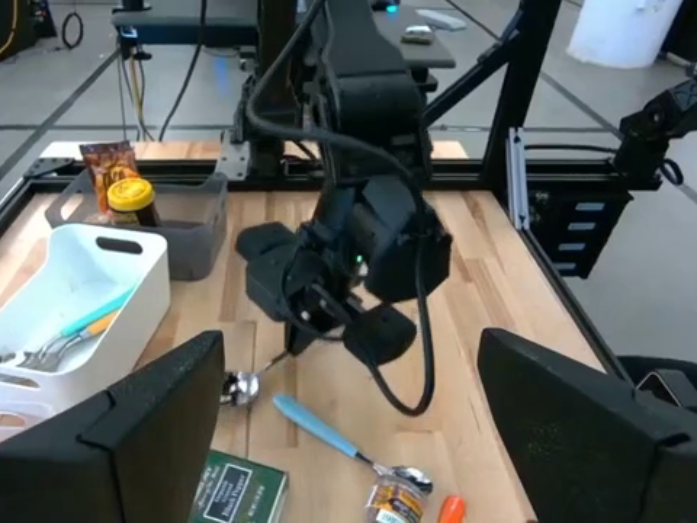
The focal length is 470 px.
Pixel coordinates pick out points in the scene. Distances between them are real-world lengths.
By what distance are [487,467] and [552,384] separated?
0.37m

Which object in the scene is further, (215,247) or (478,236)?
(478,236)

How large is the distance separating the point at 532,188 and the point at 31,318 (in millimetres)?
718

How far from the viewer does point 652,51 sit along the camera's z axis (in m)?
3.63

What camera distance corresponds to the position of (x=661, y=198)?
91.77 inches

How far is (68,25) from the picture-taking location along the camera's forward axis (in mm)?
4339

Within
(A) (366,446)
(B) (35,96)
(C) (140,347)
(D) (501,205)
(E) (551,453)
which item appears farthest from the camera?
(B) (35,96)

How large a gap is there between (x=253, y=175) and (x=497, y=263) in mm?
382

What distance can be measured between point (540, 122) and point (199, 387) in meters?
3.22

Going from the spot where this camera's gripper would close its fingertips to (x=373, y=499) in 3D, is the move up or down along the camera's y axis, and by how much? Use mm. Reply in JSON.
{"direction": "down", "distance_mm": 154}

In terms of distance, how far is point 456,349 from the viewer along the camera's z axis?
50.6 centimetres

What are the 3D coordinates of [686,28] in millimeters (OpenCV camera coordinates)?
(2418, -1677, 3581)

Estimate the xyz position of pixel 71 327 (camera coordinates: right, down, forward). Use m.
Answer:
(-0.287, 0.069, 0.464)

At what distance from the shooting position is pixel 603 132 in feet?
9.42

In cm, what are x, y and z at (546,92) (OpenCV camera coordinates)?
(135.2, -116.1, 334.4)

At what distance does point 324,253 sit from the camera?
384 mm

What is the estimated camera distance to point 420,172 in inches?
13.64

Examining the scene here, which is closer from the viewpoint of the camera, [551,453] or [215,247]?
[551,453]

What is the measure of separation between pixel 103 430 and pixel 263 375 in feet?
1.37

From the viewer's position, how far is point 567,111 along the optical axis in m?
3.10

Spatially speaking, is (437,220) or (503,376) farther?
(437,220)

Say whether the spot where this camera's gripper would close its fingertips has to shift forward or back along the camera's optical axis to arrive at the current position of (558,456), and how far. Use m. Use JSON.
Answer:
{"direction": "back", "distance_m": 0.029}

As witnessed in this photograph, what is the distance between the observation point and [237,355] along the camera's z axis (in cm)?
48.0

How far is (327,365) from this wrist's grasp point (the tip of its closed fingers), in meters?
0.38

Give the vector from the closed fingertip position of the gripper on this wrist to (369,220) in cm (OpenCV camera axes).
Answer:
(1.2, -4.8, 21.3)

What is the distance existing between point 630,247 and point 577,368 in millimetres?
2218

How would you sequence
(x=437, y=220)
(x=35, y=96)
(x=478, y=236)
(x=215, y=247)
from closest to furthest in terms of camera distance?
1. (x=437, y=220)
2. (x=215, y=247)
3. (x=478, y=236)
4. (x=35, y=96)
